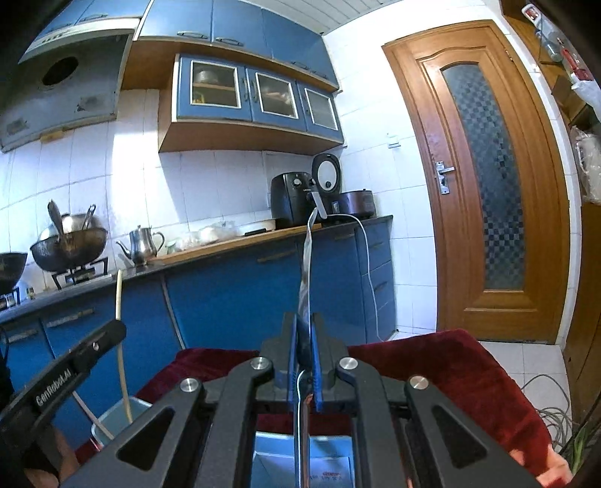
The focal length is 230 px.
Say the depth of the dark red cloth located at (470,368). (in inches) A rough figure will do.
Around 9 in
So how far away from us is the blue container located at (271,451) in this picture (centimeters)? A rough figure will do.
Around 11 cm
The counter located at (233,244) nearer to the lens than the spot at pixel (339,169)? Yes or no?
Yes
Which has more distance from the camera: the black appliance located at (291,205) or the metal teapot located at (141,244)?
The black appliance
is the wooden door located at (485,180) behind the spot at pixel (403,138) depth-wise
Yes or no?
No
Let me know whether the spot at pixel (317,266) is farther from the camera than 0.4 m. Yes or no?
Yes
